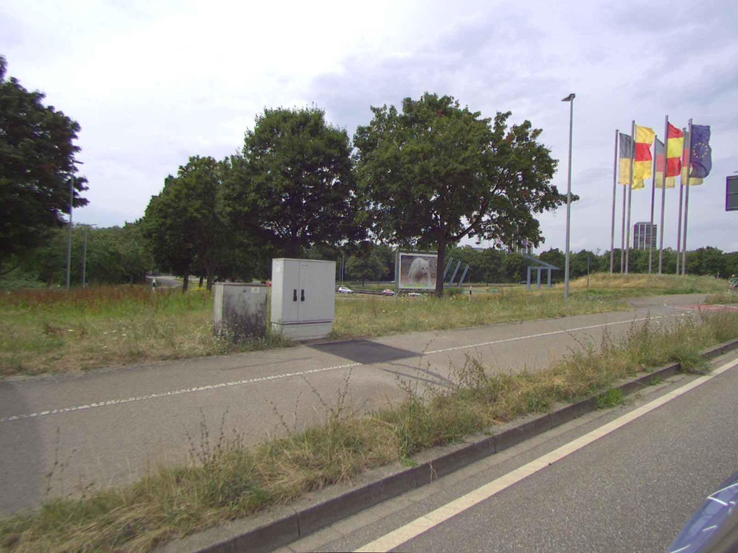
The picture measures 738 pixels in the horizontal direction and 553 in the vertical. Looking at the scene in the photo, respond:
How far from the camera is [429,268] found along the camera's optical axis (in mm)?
68793

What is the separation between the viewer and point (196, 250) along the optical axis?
39.9m

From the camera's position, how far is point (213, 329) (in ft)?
23.2

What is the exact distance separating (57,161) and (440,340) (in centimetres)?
3087

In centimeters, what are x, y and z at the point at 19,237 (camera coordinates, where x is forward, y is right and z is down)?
(2805, -2196, -239)

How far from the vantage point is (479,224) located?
104 ft

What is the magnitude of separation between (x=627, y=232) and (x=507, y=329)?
63.2 metres

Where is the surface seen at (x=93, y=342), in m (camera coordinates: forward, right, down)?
(6.80, -4.16, 0.97)

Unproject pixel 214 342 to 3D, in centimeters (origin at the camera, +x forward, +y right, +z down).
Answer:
(671, -229, 94)

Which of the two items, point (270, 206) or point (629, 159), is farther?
point (629, 159)

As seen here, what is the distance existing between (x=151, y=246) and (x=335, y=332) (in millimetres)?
36303

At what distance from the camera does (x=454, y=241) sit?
3545cm

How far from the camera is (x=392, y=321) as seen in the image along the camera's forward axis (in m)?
10.7

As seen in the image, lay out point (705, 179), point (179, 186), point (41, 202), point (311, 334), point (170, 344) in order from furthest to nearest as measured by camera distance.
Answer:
point (705, 179), point (179, 186), point (41, 202), point (311, 334), point (170, 344)

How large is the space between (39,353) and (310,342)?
12.8 ft

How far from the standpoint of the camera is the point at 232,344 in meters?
7.01

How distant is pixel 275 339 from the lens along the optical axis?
297 inches

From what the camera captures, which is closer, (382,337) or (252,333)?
(252,333)

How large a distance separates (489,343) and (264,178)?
24722 mm

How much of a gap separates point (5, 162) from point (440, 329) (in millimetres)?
27057

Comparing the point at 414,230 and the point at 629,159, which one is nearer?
the point at 414,230

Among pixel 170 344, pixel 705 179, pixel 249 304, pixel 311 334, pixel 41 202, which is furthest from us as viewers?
pixel 705 179

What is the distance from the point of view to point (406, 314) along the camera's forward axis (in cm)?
1301
